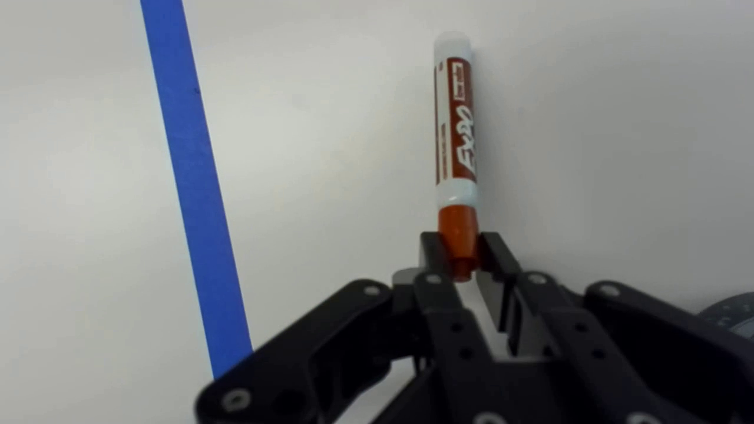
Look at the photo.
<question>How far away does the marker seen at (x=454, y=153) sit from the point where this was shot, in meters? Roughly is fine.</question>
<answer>0.19 meters</answer>
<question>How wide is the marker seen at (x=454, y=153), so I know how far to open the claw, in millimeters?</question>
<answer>17 millimeters</answer>
